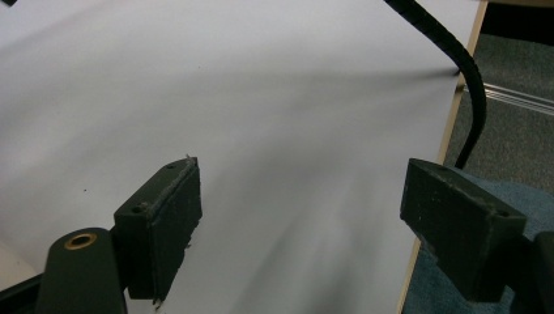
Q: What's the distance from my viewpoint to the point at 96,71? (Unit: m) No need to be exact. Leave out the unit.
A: 0.24
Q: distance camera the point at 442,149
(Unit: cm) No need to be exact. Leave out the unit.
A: 18
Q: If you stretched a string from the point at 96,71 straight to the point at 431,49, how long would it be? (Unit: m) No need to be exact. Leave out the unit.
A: 0.29
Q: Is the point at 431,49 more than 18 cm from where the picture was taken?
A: Yes
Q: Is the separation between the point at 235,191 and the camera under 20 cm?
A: Yes
